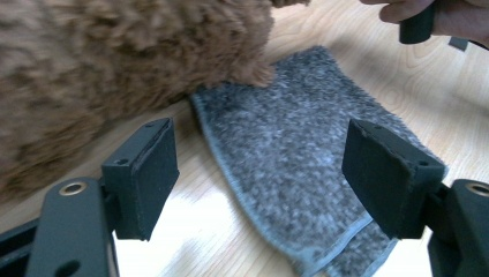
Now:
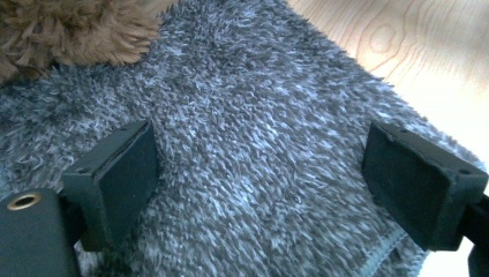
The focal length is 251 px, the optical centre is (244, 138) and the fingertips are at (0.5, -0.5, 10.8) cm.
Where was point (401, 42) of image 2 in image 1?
[402, 100]
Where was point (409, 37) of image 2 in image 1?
[407, 98]
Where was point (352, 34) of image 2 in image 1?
[374, 91]
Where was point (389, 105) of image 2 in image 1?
[399, 127]
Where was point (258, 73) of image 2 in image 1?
[329, 102]
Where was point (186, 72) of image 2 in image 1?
[291, 96]
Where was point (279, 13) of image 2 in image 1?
[336, 74]
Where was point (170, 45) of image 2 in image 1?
[279, 81]
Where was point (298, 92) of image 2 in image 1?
[349, 115]
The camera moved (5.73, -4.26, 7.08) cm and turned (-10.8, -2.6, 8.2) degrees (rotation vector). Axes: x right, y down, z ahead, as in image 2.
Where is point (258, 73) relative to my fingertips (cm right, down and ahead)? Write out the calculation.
In image 1: (329, 102)
Lens distortion: small
Without the rotation = (329, 102) rotated by (10.8, 2.6, -8.2) degrees = (337, 37)
Shift in x = 337 − 258 = 79 px
Pixels from centre = 337 − 244 = 93 px
Depth = (focal length × move right − pixels from centre × move ahead) ÷ shift = (251 × 5.73 − 93 × 7.08) ÷ 79 = (1438.23 − 658.44) ÷ 79 = 779.79 ÷ 79 = 9.9 cm
Right of the camera = (x − centre x) × depth ÷ focal length = (258 − 244) × 9.9 ÷ 251 = 0.6 cm
Down from the camera = (y − centre y) × depth ÷ focal length = (73 − 138) × 9.9 ÷ 251 = -2.6 cm
From the fingertips = (right, down, depth) − fingertips = (0.6, -2.6, 9.9) − (0.5, -0.5, 10.8) = (0.1, -2.1, -0.9) cm
Is that point where the fingertips would close? no
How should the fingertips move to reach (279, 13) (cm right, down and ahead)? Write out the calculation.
In image 1: (336, 74)
Lens distortion: small
Without the rotation = (336, 74) rotated by (10.8, 2.6, -8.2) degrees = (342, 4)
Shift in x = 342 − 279 = 63 px
Pixels from centre = 342 − 244 = 98 px
Depth = (focal length × move right − pixels from centre × move ahead) ÷ shift = (251 × 5.73 − 98 × 7.08) ÷ 63 = (1438.23 − 693.84) ÷ 63 = 744.39 ÷ 63 = 11.8 cm
Right of the camera = (x − centre x) × depth ÷ focal length = (279 − 244) × 11.8 ÷ 251 = 1.6 cm
Down from the camera = (y − centre y) × depth ÷ focal length = (13 − 138) × 11.8 ÷ 251 = -5.9 cm
From the fingertips = (right, down, depth) − fingertips = (1.6, -5.9, 11.8) − (0.5, -0.5, 10.8) = (1.1, -5.4, 1.0) cm
Is that point where the fingertips would close? no
